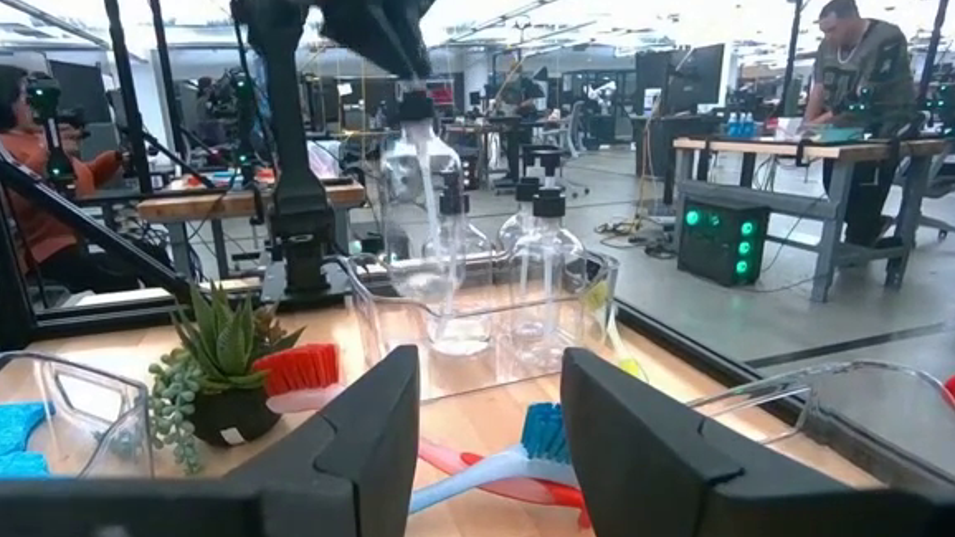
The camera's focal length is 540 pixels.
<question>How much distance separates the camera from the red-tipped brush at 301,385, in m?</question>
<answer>About 0.394 m from the camera.</answer>
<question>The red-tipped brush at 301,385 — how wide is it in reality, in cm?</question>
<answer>About 5.8 cm.</answer>
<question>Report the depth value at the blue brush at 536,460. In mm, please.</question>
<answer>Depth: 336 mm.</answer>
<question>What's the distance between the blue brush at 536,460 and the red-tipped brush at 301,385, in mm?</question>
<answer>They're about 175 mm apart.</answer>
